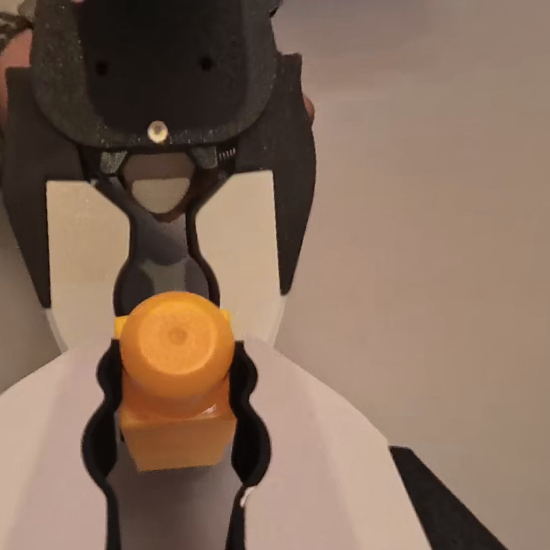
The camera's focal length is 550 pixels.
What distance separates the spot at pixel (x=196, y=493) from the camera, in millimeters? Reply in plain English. The camera sees the spot at pixel (x=196, y=493) at a depth of 246 mm.
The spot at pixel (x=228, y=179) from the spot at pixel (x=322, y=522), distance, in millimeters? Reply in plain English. The real-world distance between the spot at pixel (x=228, y=179) and the spot at pixel (x=322, y=522) is approximately 128 mm.
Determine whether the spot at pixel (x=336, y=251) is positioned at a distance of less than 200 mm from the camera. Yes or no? no
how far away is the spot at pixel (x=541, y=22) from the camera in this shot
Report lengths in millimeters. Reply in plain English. The estimated depth of the spot at pixel (x=541, y=22) from the camera is 409 mm.
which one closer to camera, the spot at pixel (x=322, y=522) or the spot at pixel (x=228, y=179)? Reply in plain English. The nearer to the camera, of the spot at pixel (x=322, y=522) and the spot at pixel (x=228, y=179), is the spot at pixel (x=322, y=522).
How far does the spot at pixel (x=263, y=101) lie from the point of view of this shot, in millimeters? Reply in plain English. The depth of the spot at pixel (x=263, y=101) is 181 mm.
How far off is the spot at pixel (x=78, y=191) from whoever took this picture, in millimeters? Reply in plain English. In camera coordinates, the spot at pixel (x=78, y=191) has a depth of 174 mm.
